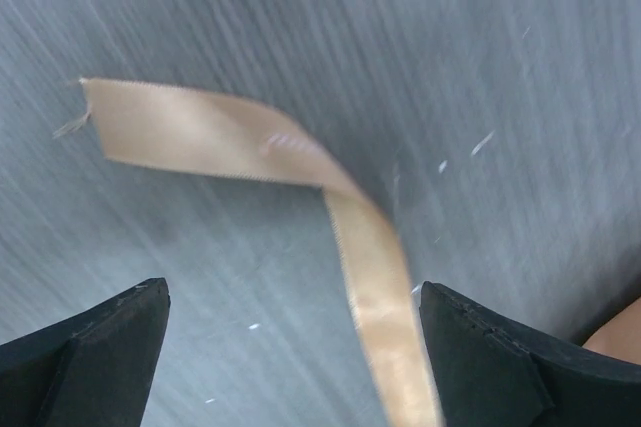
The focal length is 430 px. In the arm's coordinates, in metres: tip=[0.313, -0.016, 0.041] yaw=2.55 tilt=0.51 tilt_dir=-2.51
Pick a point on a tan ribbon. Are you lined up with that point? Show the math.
Tan ribbon: at (171, 129)
Where the gripper would land: (278, 260)
Error right in the image: about -0.036 m
Error up in the image: about 0.053 m
Image right, in the arm's axes = (cos(yaw), sin(yaw)) = (cos(2.55), sin(2.55)) = (-0.830, 0.558)
Image up, in the arm's axes = (-sin(yaw), cos(yaw)) = (-0.558, -0.830)
Move = error right * image right + error up * image up = -0.036 * (-0.830, 0.558) + 0.053 * (-0.558, -0.830) = (0.000, -0.064) m
New position = tip + move = (0.313, -0.016) + (0.000, -0.064) = (0.313, -0.080) m
Length of the move = sqrt(0.000^2 + (-0.064)^2) = 0.064 m
Lined up (within 0.02 m)? 0.064 >= 0.02, so no
